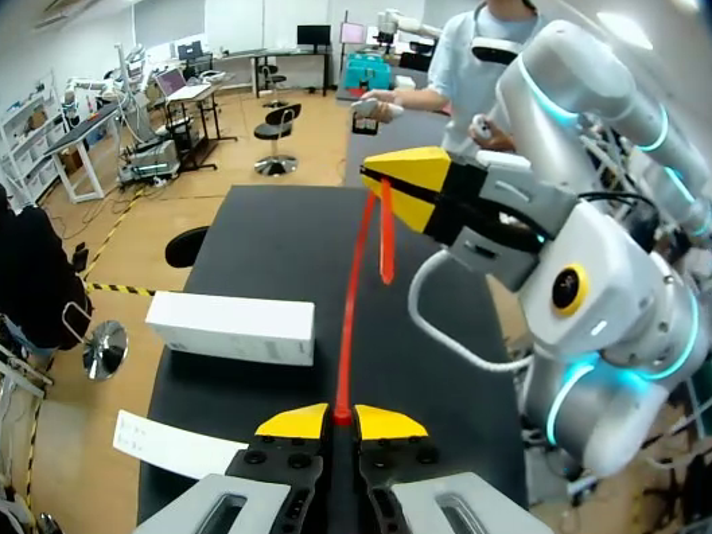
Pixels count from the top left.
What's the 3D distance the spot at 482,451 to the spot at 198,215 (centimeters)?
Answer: Roughly 213.7 centimeters.
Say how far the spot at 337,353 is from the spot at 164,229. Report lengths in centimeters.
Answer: Roughly 189.0 centimeters.
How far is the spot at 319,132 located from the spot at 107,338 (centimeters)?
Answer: Roughly 277.8 centimeters.
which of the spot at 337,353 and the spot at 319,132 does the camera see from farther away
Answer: The spot at 319,132.
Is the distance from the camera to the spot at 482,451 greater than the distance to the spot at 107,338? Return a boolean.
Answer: False
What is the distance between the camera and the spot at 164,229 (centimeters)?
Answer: Roughly 173.3 centimeters.
